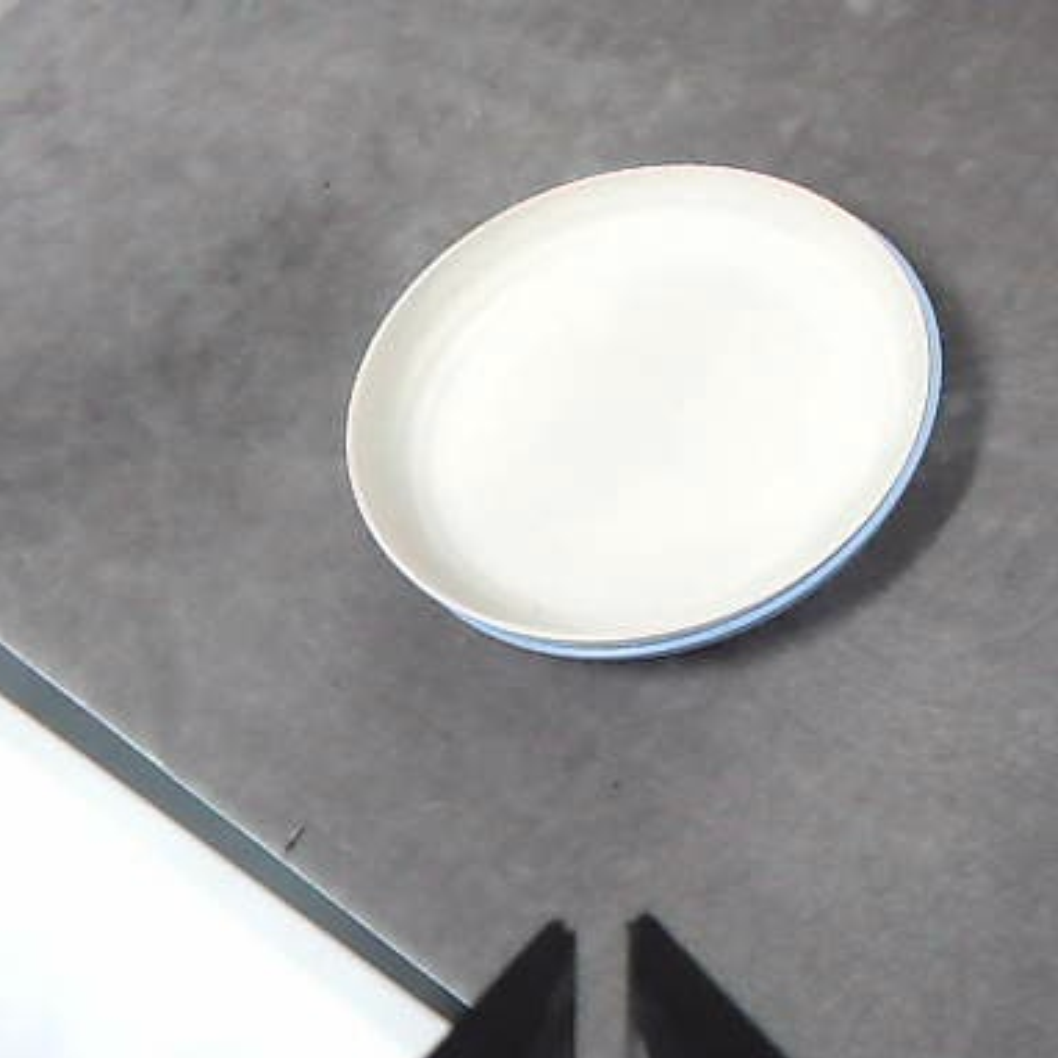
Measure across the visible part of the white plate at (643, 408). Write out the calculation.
Actual size ≈ 19.6 cm
Opposite edges: (444, 606), (840, 210)
Size in pixels = √((840 − 444)² + (606 − 210)²) = 560 px
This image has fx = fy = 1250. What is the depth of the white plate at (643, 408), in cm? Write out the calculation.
Depth = focal length × actual size / size in pixels = 1250 × 19.6 / 560 = 43.8 cm
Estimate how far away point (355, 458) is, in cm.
44.4
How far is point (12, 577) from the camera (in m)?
0.52
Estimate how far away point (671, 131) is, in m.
0.53
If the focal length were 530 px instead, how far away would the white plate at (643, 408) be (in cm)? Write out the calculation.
Depth = focal length × actual size / size in pixels = 530 × 19.6 / 560 = 18.6 cm
